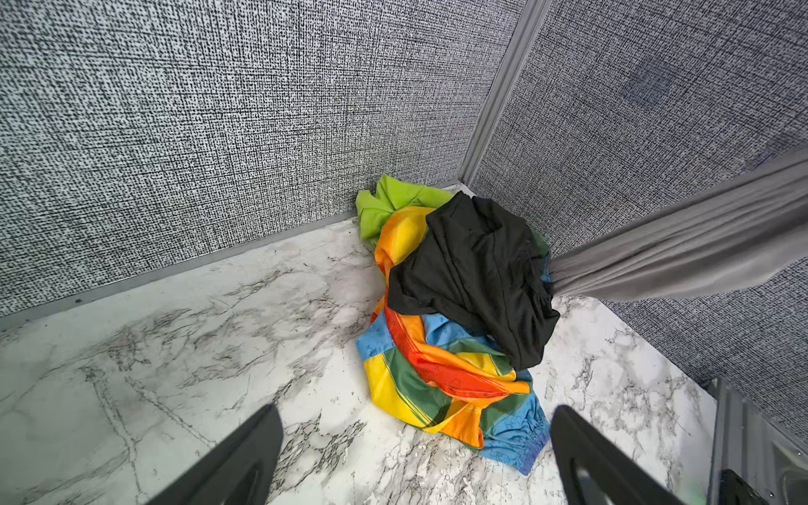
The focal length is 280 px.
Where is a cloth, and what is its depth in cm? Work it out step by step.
Location: (469, 276)
Edges: (420, 245), (552, 308)
Apparent span = √((552 - 420)² + (308 - 245)²) = 146 px
Real span ≈ 20.0 cm
Distance from the camera = focal length · real span / apparent span = 280 · 20.0 / 146 = 38.4 cm
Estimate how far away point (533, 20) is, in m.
0.605
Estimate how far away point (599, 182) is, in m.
0.629
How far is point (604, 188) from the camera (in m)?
0.625
